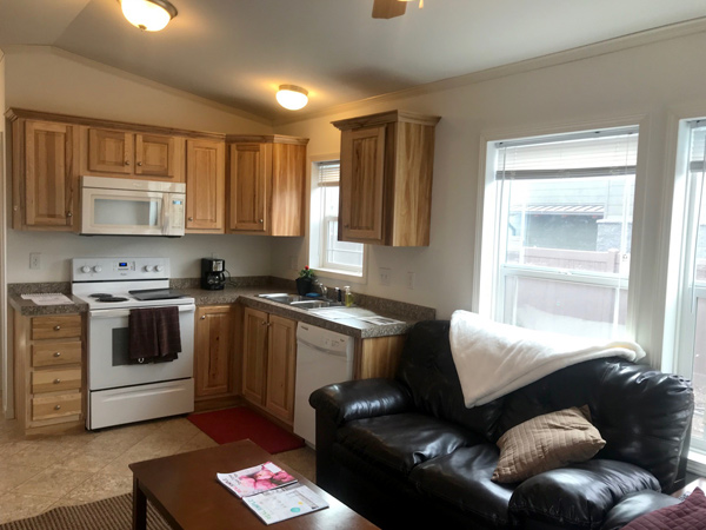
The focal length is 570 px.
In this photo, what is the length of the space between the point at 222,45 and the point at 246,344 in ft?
7.16

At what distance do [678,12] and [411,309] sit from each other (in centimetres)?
219

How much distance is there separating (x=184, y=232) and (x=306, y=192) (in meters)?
1.04

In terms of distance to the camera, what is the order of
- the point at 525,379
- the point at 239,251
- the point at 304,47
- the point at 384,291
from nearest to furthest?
the point at 525,379 < the point at 304,47 < the point at 384,291 < the point at 239,251

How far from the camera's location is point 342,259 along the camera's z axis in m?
4.65

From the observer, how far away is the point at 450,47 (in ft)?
9.93

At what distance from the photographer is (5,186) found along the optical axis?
3.96 metres

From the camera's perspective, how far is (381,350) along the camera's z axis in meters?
3.42

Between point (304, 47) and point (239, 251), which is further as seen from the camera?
point (239, 251)

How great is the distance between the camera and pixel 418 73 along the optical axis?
3.48 metres

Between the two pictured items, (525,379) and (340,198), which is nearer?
(525,379)

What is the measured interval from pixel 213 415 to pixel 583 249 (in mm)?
2900

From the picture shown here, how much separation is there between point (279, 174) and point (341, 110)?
0.73m

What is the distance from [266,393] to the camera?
13.9ft

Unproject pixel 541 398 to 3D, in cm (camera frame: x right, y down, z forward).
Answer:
(88, 62, 267)

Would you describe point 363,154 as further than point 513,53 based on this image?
Yes

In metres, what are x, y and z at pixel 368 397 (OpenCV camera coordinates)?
(0.08, 0.69, 3.01)

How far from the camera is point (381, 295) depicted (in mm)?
4094

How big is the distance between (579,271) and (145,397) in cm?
299

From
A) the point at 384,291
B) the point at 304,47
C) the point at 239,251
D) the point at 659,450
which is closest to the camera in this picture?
the point at 659,450

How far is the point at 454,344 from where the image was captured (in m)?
3.09

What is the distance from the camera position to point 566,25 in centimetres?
257

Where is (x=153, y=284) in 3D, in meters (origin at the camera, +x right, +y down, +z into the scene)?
(-1.62, 0.16, 4.66)
